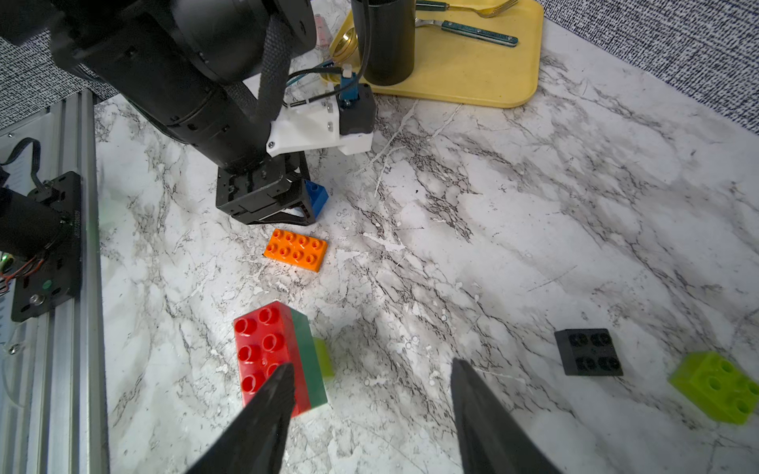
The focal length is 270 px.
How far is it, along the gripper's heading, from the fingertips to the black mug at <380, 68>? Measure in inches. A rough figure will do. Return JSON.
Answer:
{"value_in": 14}
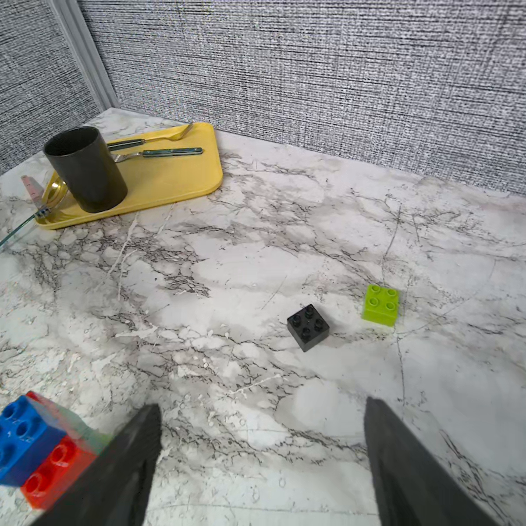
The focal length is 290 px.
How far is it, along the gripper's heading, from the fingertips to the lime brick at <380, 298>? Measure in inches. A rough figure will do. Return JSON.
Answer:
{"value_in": 8}
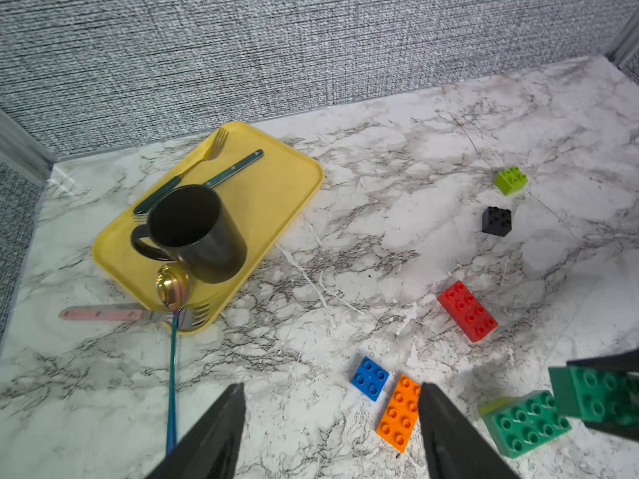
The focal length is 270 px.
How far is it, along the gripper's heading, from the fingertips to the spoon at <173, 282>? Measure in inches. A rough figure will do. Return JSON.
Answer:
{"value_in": 8}
